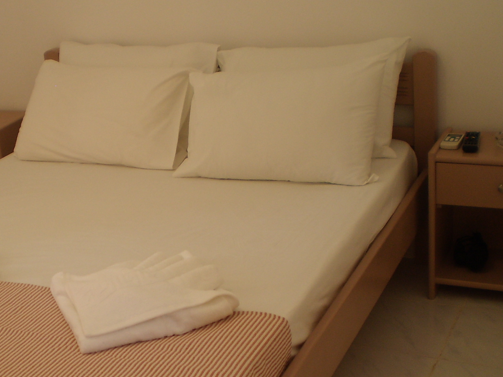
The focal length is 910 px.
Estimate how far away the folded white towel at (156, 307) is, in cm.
225.1
